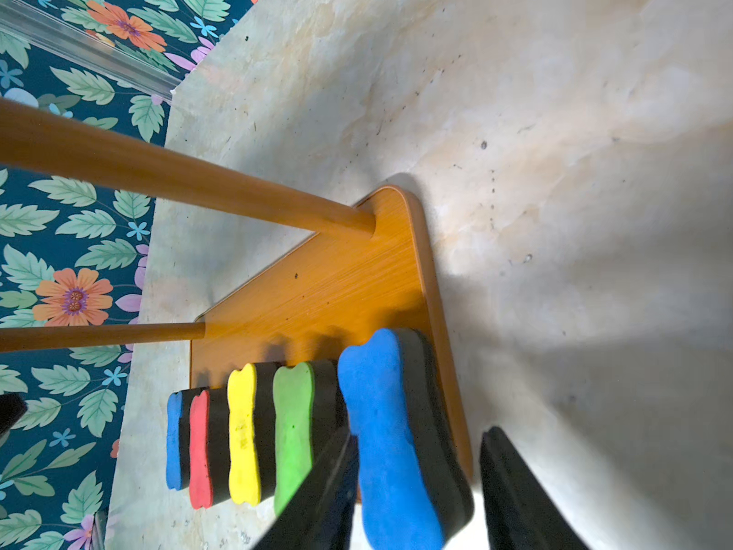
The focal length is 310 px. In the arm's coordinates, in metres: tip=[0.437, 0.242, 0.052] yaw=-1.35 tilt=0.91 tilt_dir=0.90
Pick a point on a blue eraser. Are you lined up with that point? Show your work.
Blue eraser: pixel (388, 428)
Spot straight below the gripper: (466, 420)
Offset right in the image ≈ -0.014 m
Offset up in the image ≈ 0.000 m
Image right, in the arm's axes = (cos(yaw), sin(yaw)) = (cos(-1.35), sin(-1.35)) = (0.219, -0.976)
Image up, in the arm's axes = (-sin(yaw), cos(yaw)) = (0.976, 0.219)
Move = offset right * image right + offset up * image up = -0.014 * (0.219, -0.976) + 0.000 * (0.976, 0.219) = (-0.003, 0.014) m
New position = tip + move = (0.437, 0.242) + (-0.003, 0.014) = (0.434, 0.256) m
Distance to move = sqrt((-0.003)^2 + 0.014^2) = 0.014 m
Lined up (within 0.02 m)? 0.014 < 0.02, so yes
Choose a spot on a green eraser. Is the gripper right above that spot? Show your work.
Green eraser: pixel (293, 428)
Spot straight below the gripper: (466, 420)
Offset right in the image ≈ -0.081 m
Offset up in the image ≈ -0.012 m
Image right, in the arm's axes = (cos(yaw), sin(yaw)) = (cos(-1.35), sin(-1.35)) = (0.219, -0.976)
Image up, in the arm's axes = (-sin(yaw), cos(yaw)) = (0.976, 0.219)
Move = offset right * image right + offset up * image up = -0.081 * (0.219, -0.976) + (-0.012) * (0.976, 0.219) = (-0.029, 0.076) m
New position = tip + move = (0.437, 0.242) + (-0.029, 0.076) = (0.408, 0.318) m
Distance to move = sqrt((-0.029)^2 + 0.076^2) = 0.081 m
Lined up (within 0.02 m)? 0.081 >= 0.02, so no
